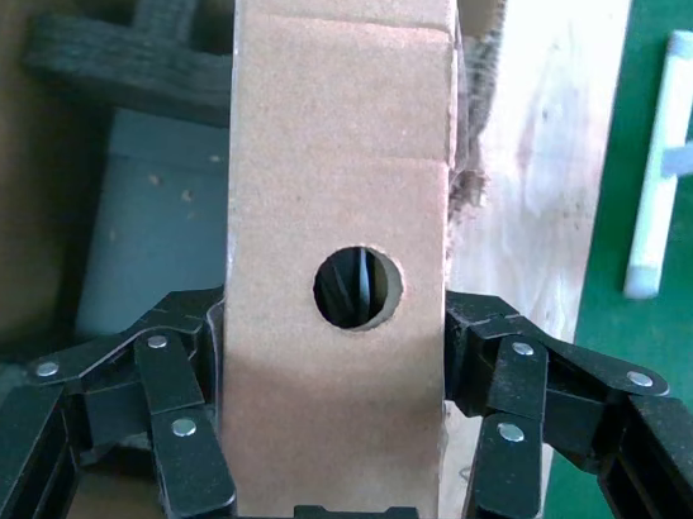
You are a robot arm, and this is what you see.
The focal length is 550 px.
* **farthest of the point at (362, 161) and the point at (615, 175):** The point at (615, 175).
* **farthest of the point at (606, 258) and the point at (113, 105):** The point at (606, 258).
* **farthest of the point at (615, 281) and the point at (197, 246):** The point at (615, 281).
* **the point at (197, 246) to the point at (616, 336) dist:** 976 millimetres.
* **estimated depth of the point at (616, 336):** 1171 millimetres.
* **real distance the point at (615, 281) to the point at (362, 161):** 1169 millimetres.
